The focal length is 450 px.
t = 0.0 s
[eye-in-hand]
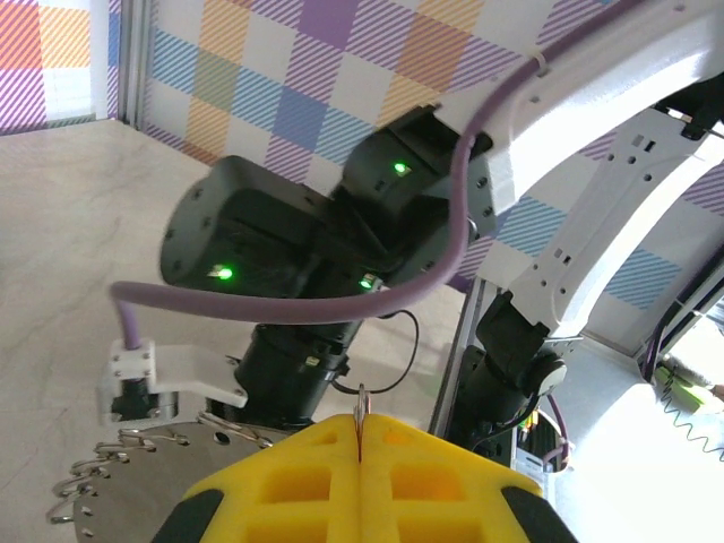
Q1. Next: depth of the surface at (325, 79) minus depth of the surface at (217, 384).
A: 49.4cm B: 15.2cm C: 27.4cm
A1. A

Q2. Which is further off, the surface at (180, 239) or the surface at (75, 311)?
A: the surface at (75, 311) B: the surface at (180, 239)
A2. A

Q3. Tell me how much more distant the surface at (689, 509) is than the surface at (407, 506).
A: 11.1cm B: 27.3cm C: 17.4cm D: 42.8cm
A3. D

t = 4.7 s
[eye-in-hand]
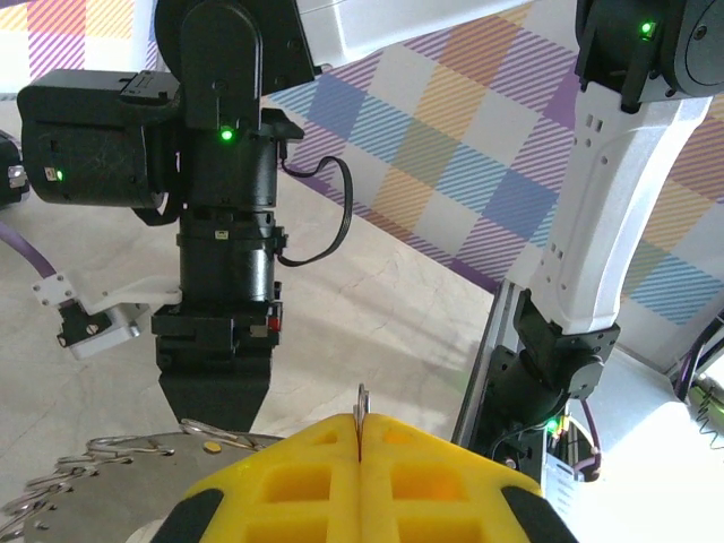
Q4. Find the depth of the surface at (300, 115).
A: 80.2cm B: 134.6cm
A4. A

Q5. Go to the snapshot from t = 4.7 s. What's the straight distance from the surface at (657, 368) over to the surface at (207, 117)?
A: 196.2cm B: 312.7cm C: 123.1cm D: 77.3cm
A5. D

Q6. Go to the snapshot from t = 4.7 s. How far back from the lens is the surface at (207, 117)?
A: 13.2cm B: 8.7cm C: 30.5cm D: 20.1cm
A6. D

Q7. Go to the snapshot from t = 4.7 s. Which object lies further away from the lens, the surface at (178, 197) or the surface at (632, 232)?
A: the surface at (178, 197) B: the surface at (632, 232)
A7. B

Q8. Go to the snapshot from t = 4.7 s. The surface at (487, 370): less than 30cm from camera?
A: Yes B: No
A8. B

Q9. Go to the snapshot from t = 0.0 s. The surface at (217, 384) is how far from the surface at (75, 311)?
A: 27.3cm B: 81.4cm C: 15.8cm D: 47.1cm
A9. A

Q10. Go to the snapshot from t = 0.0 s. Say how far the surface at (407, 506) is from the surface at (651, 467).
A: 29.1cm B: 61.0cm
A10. B

